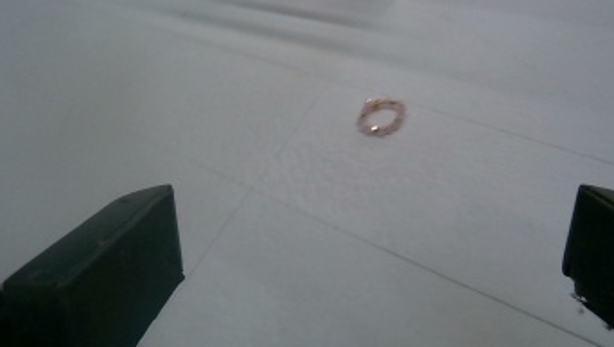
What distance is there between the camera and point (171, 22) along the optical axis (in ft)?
1.08

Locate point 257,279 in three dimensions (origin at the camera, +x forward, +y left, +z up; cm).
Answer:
(19.4, 2.4, -5.2)

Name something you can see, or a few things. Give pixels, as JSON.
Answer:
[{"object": "ring", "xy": [381, 115]}]

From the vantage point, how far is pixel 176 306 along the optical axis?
7.67 inches

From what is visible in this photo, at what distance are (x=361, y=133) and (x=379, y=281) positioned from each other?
8.8 centimetres

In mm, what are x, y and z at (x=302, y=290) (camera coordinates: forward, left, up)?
(186, 2, -56)

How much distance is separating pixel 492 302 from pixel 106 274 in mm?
158

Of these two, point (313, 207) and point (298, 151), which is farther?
point (298, 151)

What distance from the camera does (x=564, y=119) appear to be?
209 millimetres

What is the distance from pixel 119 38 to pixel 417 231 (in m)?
0.29

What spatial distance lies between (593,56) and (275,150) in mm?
205

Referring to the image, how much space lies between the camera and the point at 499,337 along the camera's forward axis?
0.16 metres

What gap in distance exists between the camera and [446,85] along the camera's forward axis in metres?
0.24

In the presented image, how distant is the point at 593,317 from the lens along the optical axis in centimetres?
15.5

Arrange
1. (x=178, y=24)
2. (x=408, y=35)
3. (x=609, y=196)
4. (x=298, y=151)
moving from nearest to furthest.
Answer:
(x=609, y=196)
(x=298, y=151)
(x=408, y=35)
(x=178, y=24)

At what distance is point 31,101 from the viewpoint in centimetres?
30.5

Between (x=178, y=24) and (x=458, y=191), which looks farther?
(x=178, y=24)

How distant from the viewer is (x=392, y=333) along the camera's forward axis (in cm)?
16.8
